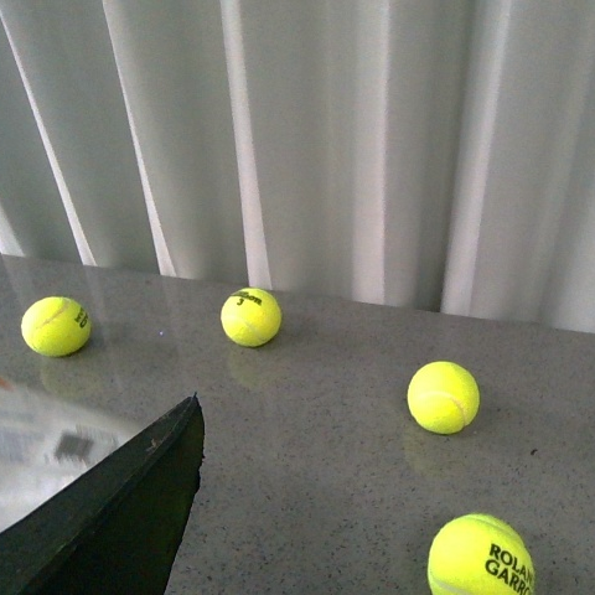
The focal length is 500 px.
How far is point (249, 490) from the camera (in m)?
0.417
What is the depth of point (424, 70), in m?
0.527
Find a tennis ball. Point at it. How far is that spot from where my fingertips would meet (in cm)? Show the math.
Where the fingertips would meet: at (400, 414), depth ≈ 10.0 cm
Tennis ball: at (480, 557), depth ≈ 29.9 cm
Ahead = object depth − fingertip depth = 29.9 − 10.0 = 19.9 cm
Right of the fingertips ≈ 6.5 cm
Down from the fingertips ≈ 13.2 cm
Distance = √(ahead² + right² + down²) = √(19.9² + 6.5² + 13.2²) = 24.7 cm
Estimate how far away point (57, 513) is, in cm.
6.7
